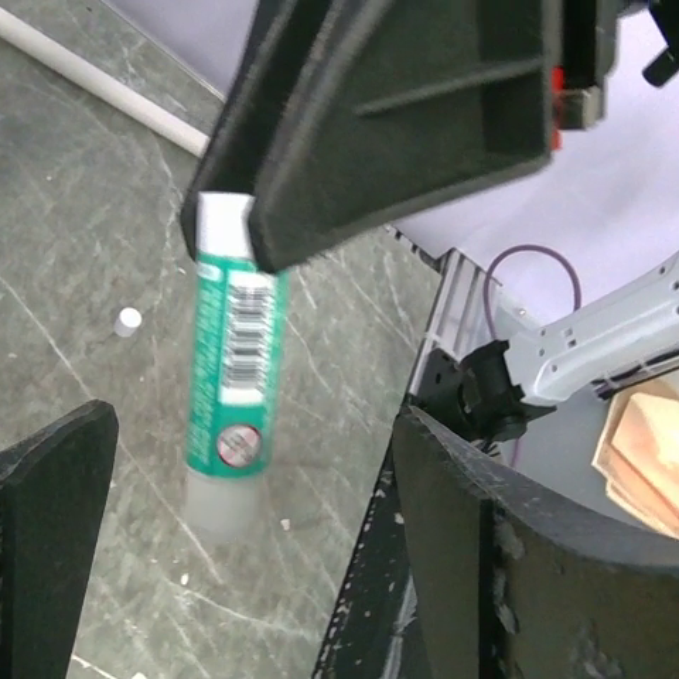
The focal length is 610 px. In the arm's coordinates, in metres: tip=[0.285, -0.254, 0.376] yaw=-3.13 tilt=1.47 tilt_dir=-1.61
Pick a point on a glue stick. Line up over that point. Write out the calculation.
Glue stick: pixel (232, 382)
Going straight down, the gripper lands at: (32, 615)
Gap right in the picture: about -0.015 m, ignoring height (the point only appears right of the landing spot because of the viewpoint)
Gap up in the picture: about -0.006 m, ignoring height (the point only appears above the landing spot because of the viewpoint)
Picture right, in the arm's axes = (cos(yaw), sin(yaw)) = (cos(-3.13), sin(-3.13)) = (-1.000, -0.012)
Picture up, in the arm's axes = (-sin(yaw), cos(yaw)) = (0.012, -1.000)
Move = gap right * picture right + gap up * picture up = -0.015 * (-1.000, -0.012) + (-0.006) * (0.012, -1.000) = (0.015, 0.006) m
Target = tip + move = (0.285, -0.254) + (0.015, 0.006) = (0.300, -0.248) m
Length of the move = sqrt(0.015^2 + 0.006^2) = 0.016 m
Lined up already (within 0.02 m)? 0.016 < 0.02, so yes
